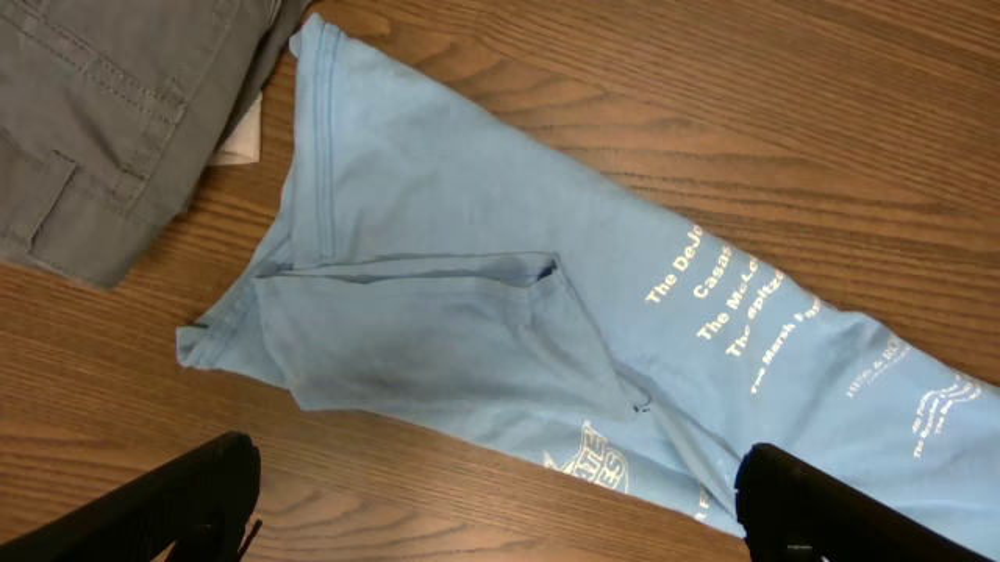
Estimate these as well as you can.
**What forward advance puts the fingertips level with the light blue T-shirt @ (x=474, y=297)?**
0.194 metres or so.

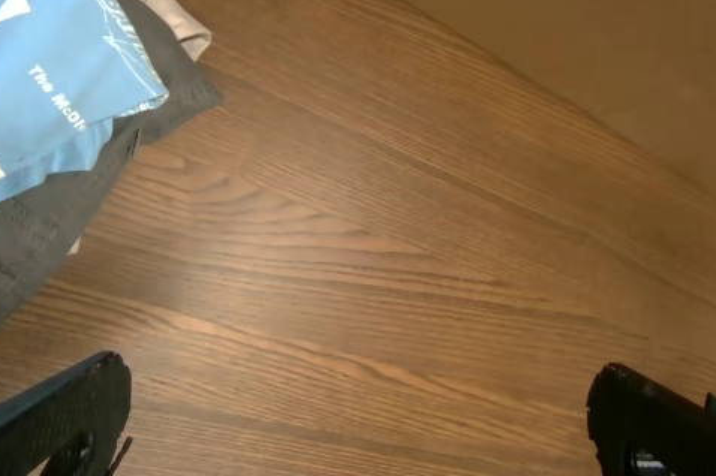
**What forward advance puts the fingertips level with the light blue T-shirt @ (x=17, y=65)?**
0.224 metres or so.

